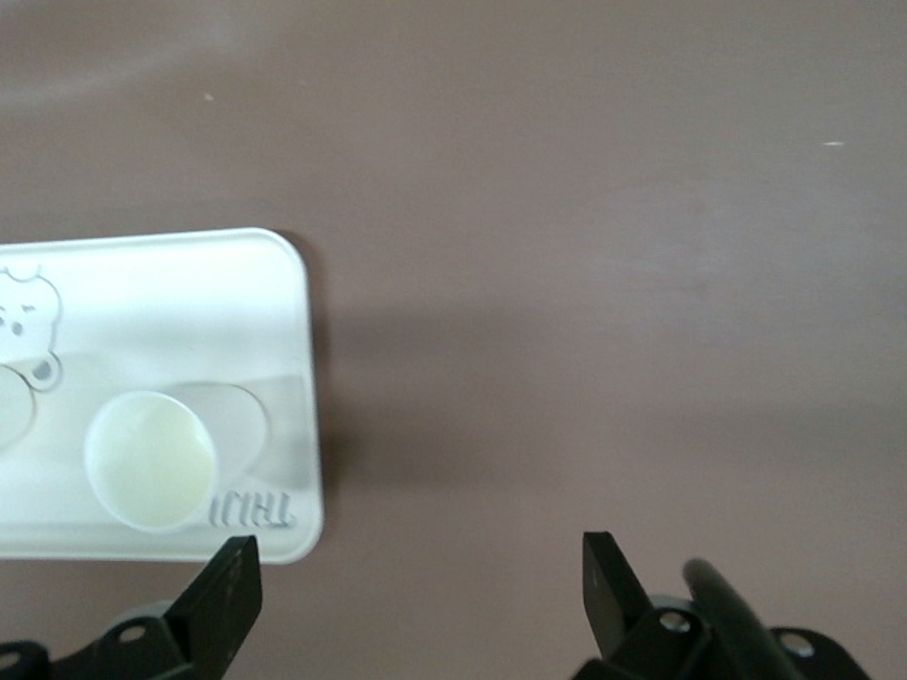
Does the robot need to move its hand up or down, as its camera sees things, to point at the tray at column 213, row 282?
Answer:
Up
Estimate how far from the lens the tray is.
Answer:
360mm
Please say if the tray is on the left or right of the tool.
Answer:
Left
